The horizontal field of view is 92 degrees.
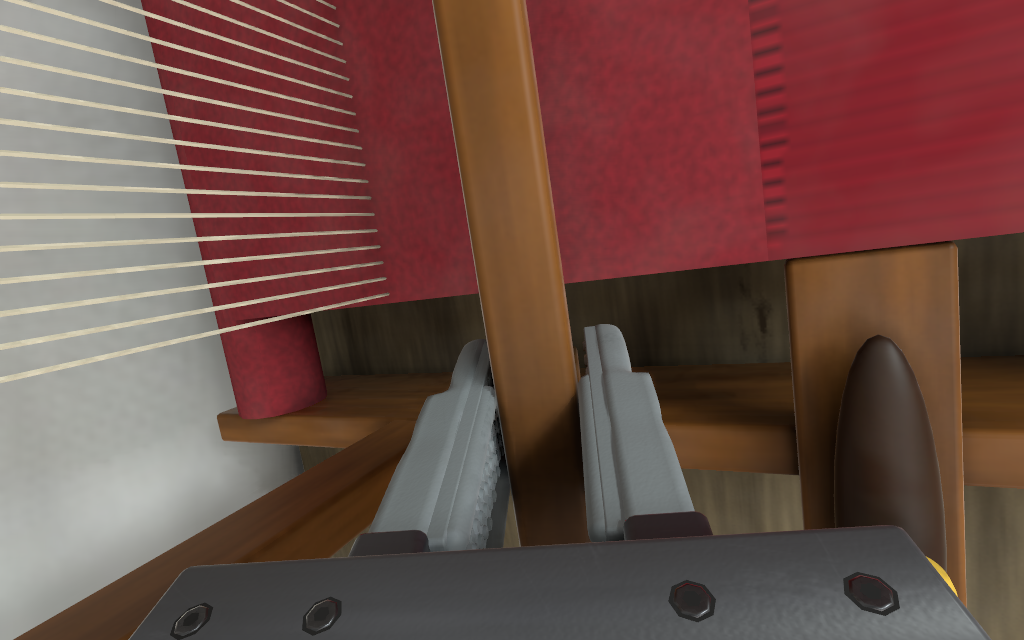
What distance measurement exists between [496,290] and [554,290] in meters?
0.013

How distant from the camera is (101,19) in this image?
376mm

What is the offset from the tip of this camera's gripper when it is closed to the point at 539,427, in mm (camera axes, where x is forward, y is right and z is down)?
(-33, -4, 10)

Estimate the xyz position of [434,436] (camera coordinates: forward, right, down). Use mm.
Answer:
(107, -17, 25)

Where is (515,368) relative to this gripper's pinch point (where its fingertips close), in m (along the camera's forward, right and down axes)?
(-0.035, -0.010, -0.005)

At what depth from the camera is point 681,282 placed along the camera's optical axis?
0.303 metres

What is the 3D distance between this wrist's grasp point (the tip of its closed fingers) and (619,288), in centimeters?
18.2

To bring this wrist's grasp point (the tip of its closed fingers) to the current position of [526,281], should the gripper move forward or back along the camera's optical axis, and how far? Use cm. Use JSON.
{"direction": "back", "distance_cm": 3.8}

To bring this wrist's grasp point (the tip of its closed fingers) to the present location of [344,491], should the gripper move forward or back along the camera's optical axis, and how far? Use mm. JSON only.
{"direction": "forward", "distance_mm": 52}

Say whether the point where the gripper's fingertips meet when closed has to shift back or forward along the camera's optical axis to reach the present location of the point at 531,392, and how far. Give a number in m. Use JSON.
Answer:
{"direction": "back", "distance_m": 0.034}

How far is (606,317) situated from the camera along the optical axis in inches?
12.91

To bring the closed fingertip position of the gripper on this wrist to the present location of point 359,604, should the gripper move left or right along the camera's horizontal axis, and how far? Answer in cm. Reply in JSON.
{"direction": "left", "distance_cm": 2.9}

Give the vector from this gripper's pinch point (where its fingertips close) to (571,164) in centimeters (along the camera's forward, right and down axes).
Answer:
(5.7, 1.5, -8.1)

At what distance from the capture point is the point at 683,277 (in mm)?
302

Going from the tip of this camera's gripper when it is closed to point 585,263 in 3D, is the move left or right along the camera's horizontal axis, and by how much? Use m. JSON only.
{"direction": "right", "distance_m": 0.021}

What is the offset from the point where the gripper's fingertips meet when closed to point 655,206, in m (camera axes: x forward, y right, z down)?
(0.046, 0.047, -0.061)

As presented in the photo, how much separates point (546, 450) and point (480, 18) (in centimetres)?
9.8

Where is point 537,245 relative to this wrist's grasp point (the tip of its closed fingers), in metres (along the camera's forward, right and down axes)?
(-0.040, -0.005, -0.033)

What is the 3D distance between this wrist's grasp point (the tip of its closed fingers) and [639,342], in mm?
184
